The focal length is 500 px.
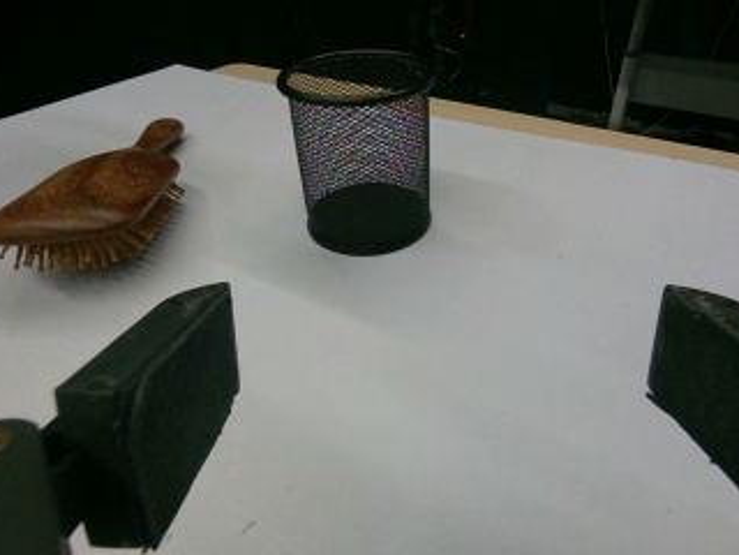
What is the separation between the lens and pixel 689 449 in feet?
0.630

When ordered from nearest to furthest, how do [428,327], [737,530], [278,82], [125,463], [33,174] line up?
1. [125,463]
2. [737,530]
3. [428,327]
4. [278,82]
5. [33,174]

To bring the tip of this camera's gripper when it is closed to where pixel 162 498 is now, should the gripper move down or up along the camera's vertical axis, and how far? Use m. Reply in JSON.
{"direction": "down", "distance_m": 0.024}

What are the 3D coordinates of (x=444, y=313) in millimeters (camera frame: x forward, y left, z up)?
(266, -40, -19)

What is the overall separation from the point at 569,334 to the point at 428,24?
1.820 metres

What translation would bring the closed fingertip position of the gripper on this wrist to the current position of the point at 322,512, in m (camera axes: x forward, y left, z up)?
(0.075, 0.033, -0.081)

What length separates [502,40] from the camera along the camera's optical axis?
6.021ft

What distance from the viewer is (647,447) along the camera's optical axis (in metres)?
0.195

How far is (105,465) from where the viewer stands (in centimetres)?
6.5

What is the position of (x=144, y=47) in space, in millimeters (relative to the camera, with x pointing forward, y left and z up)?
(1439, 630, 646)

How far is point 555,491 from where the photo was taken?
7.27 inches

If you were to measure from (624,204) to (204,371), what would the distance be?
0.330 metres

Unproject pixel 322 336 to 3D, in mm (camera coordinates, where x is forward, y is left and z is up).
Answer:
(260, 24, -30)

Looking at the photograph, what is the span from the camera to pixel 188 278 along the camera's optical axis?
12.04 inches

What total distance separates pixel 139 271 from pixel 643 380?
28.5cm

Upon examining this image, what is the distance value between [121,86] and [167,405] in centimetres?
64.0

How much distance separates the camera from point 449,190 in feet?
1.200

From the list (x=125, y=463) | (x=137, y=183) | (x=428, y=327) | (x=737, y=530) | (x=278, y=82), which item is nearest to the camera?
(x=125, y=463)

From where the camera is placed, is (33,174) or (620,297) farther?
(33,174)

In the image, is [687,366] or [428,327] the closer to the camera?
[687,366]

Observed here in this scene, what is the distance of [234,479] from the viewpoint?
20.1cm

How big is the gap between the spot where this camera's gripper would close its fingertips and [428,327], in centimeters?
14.9

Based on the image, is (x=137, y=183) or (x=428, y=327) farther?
(x=137, y=183)

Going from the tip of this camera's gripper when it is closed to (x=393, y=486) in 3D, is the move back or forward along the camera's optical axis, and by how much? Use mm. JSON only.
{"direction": "forward", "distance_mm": 81}

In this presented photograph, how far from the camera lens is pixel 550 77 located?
1.808 metres

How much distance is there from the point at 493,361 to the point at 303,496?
0.104 m

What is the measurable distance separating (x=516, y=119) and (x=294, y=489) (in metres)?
0.447
